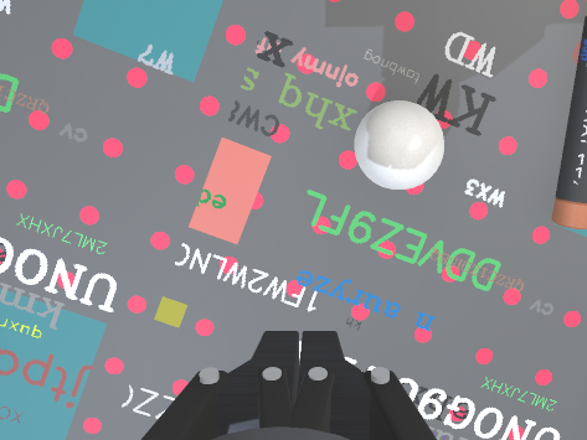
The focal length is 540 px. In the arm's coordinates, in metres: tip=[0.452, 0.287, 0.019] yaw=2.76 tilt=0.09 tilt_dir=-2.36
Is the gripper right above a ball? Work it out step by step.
Ball: pixel (398, 145)
Where the gripper would land: (304, 239)
Error right in the picture ≈ 0.039 m
Error up in the picture ≈ 0.051 m
Picture right, in the arm's axes = (cos(yaw), sin(yaw)) = (cos(2.76), sin(2.76)) = (-0.928, 0.372)
Picture up, in the arm's axes = (-sin(yaw), cos(yaw)) = (-0.372, -0.928)
Move = error right * picture right + error up * picture up = 0.039 * (-0.928, 0.372) + 0.051 * (-0.372, -0.928) = (-0.055, -0.033) m
New position = tip + move = (0.452, 0.287) + (-0.055, -0.033) = (0.397, 0.254) m
Length of the move = sqrt((-0.055)^2 + (-0.033)^2) = 0.064 m
Lined up (within 0.02 m)? 0.064 >= 0.02, so no
